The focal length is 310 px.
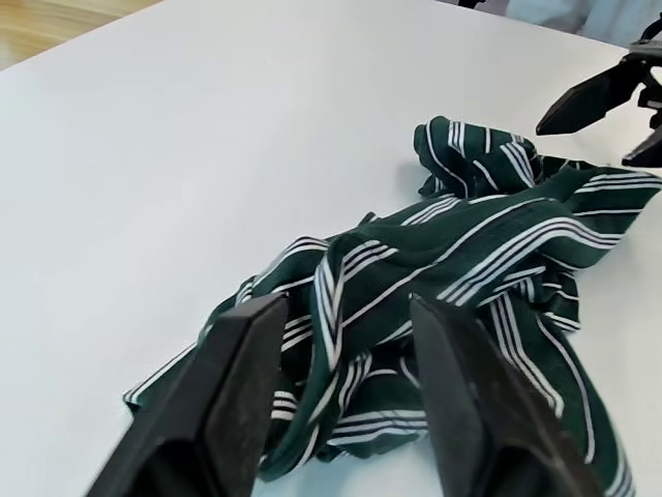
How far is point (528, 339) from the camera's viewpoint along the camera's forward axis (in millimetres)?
153

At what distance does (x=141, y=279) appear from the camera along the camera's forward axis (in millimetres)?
177

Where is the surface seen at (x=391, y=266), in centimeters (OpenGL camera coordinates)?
(2.4, 0.1, -14.1)

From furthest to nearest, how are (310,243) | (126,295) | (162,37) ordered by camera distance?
(162,37)
(126,295)
(310,243)

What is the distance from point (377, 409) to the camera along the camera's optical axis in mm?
132

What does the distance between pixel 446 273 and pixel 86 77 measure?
0.355 m

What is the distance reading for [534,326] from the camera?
0.510 feet

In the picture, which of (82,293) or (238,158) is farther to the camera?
(238,158)

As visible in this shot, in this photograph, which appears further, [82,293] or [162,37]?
[162,37]

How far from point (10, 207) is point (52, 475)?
166mm

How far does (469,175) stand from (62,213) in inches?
10.28

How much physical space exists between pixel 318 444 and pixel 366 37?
1.486 ft

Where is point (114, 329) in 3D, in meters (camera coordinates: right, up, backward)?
(-0.114, -0.030, -0.159)

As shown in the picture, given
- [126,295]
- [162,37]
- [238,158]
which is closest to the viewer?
[126,295]

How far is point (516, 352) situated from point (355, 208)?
0.443ft

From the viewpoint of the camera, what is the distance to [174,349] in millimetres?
156

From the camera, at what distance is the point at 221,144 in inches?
9.83

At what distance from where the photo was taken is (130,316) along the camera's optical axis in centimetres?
16.4

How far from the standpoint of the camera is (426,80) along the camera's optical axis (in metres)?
0.347

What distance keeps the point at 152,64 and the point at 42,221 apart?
0.203 meters

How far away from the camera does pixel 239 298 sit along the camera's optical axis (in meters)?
0.142

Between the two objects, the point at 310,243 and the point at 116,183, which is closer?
the point at 310,243

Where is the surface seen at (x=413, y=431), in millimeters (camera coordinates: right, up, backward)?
(32, -69, -134)
